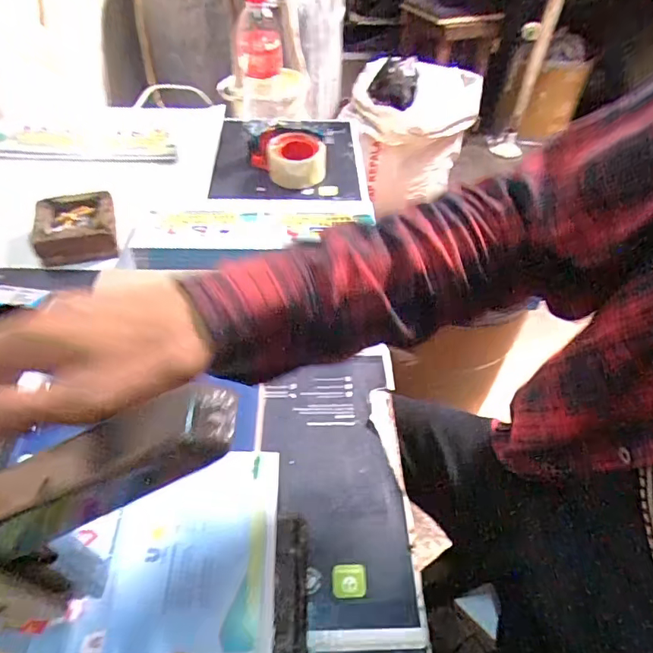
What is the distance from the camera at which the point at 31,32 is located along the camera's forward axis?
0.98m

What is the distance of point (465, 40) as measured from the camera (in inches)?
95.49

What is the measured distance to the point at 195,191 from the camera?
0.79 metres

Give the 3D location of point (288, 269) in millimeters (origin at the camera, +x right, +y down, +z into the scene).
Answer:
(-19, -28, 242)

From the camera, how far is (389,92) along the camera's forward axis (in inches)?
66.74

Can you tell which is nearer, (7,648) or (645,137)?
(645,137)

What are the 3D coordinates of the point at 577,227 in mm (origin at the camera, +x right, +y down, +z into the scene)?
(150, -59, 291)

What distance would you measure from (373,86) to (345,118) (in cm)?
24.4

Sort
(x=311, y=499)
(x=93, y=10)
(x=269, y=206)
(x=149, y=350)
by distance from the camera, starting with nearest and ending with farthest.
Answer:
(x=149, y=350) < (x=311, y=499) < (x=269, y=206) < (x=93, y=10)

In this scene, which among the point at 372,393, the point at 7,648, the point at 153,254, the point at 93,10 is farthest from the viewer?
the point at 93,10

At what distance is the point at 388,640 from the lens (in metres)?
0.36

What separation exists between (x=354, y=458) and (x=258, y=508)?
4.21 inches

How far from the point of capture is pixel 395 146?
1.56 metres

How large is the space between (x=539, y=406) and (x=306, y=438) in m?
0.21

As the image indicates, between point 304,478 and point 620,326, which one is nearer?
point 620,326

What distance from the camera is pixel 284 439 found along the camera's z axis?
0.47 metres

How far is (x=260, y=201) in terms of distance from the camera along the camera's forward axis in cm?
67.0

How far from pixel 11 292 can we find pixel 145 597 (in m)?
0.40

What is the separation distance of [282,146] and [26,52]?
0.61 meters

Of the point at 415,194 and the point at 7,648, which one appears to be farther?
the point at 415,194

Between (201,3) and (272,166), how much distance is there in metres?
0.79

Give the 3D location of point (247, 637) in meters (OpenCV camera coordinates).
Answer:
(-0.056, 0.221, 0.344)

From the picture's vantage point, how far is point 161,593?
0.36 meters
